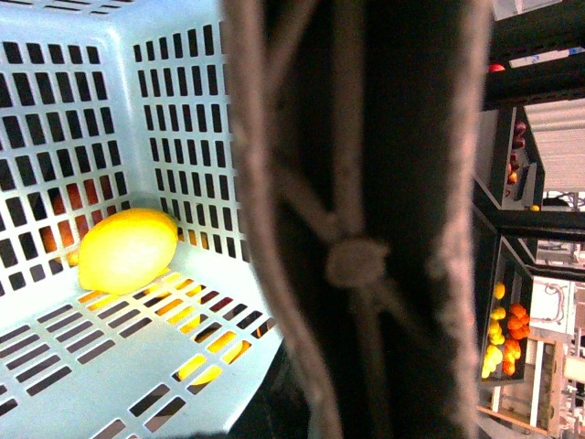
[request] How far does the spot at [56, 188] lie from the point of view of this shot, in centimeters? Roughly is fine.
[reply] 27 centimeters or so.
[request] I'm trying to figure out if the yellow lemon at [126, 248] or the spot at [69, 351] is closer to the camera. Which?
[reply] The spot at [69, 351], by the look of it.
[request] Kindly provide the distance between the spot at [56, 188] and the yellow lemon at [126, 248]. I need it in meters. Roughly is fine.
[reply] Just about 0.07 meters.
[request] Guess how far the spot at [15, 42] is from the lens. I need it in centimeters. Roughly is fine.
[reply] Approximately 23 centimeters.
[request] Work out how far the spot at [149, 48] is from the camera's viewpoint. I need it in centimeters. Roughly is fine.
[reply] It's roughly 27 centimeters from the lens.
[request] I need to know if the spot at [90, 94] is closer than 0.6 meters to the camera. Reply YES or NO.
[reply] YES
